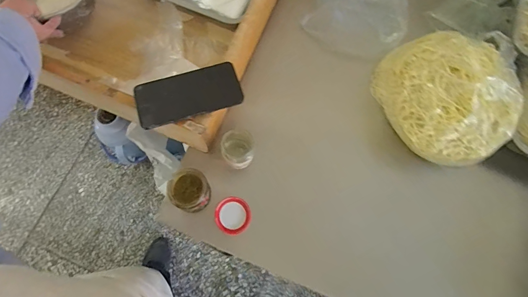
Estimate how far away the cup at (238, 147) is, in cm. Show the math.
Opposite edges: (236, 130), (236, 169)
Physical span across the view ≈ 7.2 cm
Apparent span = 169 − 130 = 39 px
Focal length ≈ 330 px
Depth = focal length × physical span ÷ apparent span = 330 × 7.2 ÷ 39 = 60.9 cm
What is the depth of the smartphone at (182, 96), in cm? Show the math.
Opposite edges: (136, 109), (239, 82)
Physical span across the view ≈ 17.1 cm
Apparent span = √((239 − 136)² + (109 − 82)²) = 106 px
Depth = focal length × physical span ÷ apparent span = 330 × 17.1 ÷ 106 = 53.2 cm
